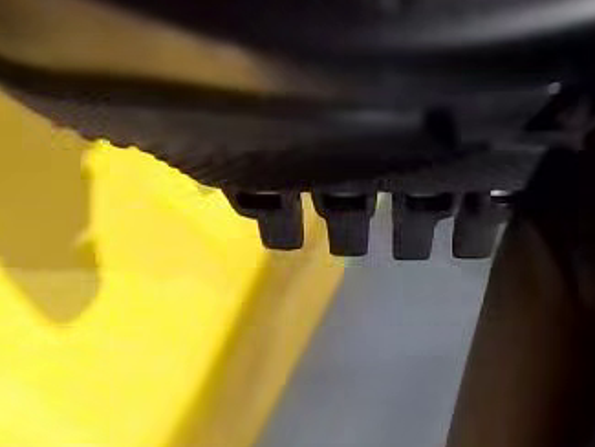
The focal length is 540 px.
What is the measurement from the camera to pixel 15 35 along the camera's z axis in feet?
0.189

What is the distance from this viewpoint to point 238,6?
4.8 cm

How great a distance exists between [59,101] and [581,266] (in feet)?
0.180

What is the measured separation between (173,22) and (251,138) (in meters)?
0.016

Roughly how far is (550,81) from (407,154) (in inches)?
0.67

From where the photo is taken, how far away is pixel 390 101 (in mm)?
50

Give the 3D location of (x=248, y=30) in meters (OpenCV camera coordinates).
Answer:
(-0.004, -0.015, 0.048)

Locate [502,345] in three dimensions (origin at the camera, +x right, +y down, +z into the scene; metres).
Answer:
(0.022, 0.013, 0.055)

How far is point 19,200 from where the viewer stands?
15.7 cm

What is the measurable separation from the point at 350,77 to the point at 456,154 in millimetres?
16

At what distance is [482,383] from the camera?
0.058m

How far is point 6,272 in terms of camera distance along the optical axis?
15.8 cm

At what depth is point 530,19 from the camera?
0.044m

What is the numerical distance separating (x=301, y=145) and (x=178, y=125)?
0.013 meters

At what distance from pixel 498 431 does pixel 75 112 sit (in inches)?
2.24

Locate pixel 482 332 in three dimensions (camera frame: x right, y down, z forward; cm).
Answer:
(2.1, 1.2, 6.1)

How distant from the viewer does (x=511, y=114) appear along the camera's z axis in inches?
1.96

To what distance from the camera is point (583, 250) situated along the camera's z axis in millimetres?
46
